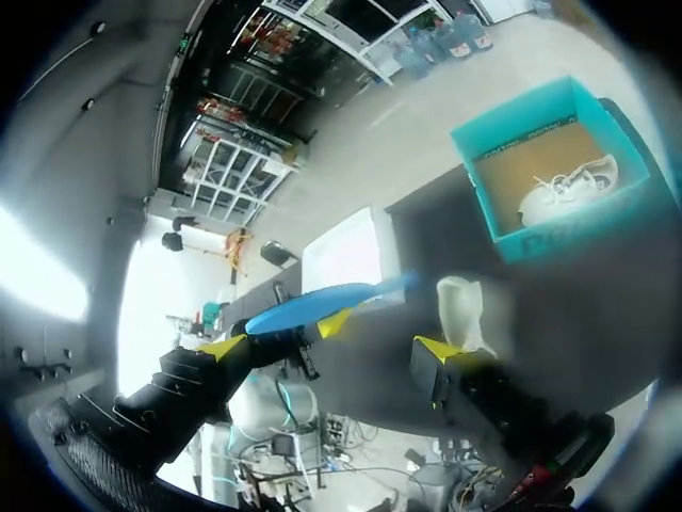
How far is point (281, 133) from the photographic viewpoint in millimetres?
3148

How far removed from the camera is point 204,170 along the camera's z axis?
3.43 meters

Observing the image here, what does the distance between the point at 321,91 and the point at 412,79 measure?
7.977ft

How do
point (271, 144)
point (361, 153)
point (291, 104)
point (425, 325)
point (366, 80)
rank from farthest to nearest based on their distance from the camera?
1. point (291, 104)
2. point (271, 144)
3. point (366, 80)
4. point (361, 153)
5. point (425, 325)

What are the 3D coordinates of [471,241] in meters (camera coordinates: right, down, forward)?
(0.337, -0.039, 0.477)

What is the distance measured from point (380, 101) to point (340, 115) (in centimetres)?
85.1

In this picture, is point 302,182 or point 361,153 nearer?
point 361,153

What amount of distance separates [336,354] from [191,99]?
4.52 meters

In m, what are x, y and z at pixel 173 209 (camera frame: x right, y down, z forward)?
(-3.587, -1.066, 4.015)

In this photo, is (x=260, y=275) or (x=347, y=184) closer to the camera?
(x=347, y=184)

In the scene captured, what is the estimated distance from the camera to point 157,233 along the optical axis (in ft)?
12.07

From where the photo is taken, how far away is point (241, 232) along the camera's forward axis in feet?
16.21

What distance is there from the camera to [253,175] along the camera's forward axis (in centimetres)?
397.2

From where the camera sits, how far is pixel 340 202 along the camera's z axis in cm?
233.4

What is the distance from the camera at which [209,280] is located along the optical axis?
4154 millimetres

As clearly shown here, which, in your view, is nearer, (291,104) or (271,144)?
(271,144)

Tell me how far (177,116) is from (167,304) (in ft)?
11.93

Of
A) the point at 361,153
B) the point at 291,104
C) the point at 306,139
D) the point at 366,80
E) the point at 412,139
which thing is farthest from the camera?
the point at 291,104

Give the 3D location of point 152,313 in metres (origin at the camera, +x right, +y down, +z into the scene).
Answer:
(-3.465, 1.064, 3.185)

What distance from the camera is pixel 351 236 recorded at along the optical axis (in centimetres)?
69.3

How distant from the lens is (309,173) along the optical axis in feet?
10.17

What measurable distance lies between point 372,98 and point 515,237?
2.82 meters

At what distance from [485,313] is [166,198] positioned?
18.484ft
